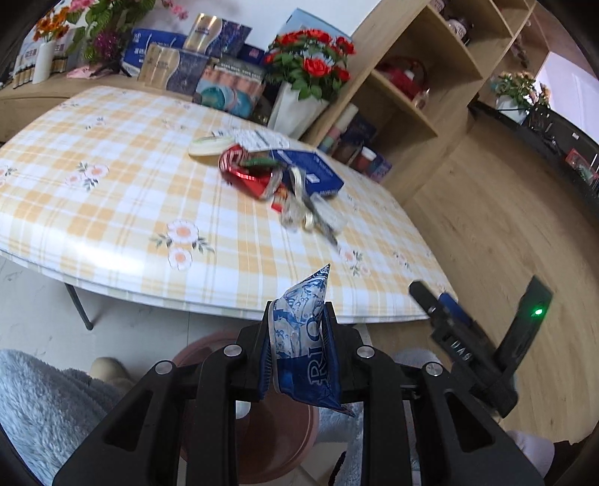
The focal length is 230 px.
Locate a crumpled blue snack bag and estimate the distance from the camera (metres). (305, 359), 0.09 m
Give the depth of pixel (388, 83) relative to the camera. Answer in metres. Number only. 0.57
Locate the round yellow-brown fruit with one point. not visible
How far is pixel (297, 418) from the brown bin at (198, 348) (metres)? Number only. 0.22
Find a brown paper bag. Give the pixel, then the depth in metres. brown paper bag not visible
